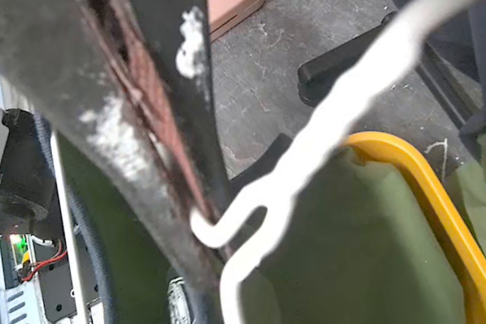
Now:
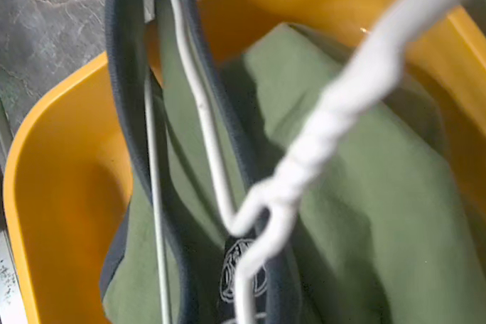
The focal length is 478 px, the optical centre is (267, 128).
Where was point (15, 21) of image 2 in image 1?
hidden
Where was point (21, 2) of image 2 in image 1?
hidden
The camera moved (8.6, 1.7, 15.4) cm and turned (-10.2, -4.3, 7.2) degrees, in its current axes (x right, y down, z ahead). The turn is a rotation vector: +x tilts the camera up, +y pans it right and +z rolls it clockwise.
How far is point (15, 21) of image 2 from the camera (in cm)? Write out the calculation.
Match in image 1: hidden, so can't triangulate
Depth ≈ 38.8 cm
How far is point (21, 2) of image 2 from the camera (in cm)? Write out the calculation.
Match in image 1: hidden, so can't triangulate
Depth ≈ 39.1 cm
